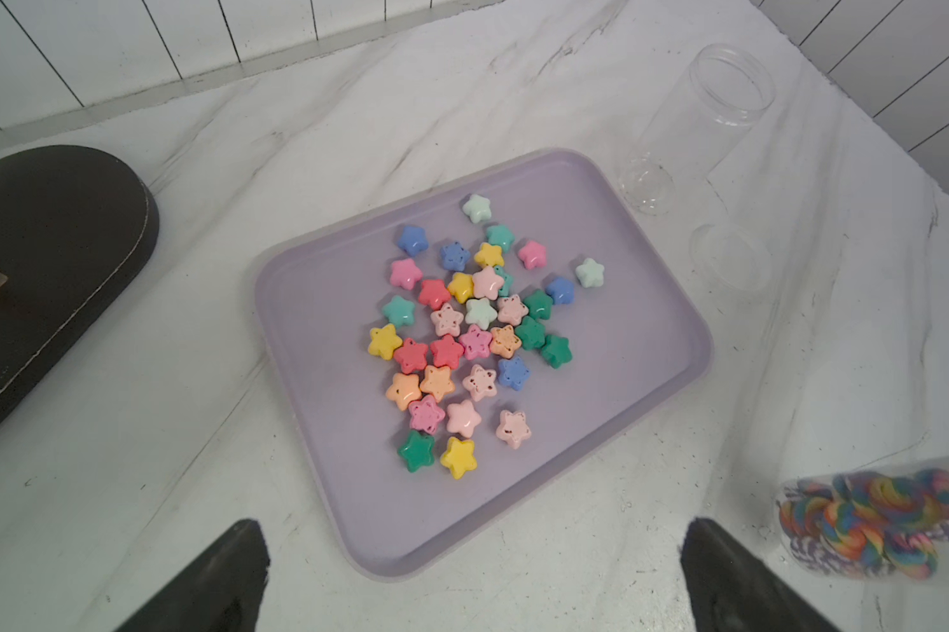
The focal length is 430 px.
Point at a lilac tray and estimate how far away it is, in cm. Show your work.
Pixel: (632, 324)
Edges: (303, 442), (631, 217)
Apparent size = √((631 − 303)² + (442 − 217)²) = 398 px
True size ≈ 31.0 cm
Depth = focal length × true size / apparent size = 430 × 31.0 / 398 = 33.5 cm
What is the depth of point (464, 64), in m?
0.425
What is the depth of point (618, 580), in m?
0.273
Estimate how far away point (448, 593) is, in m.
0.253
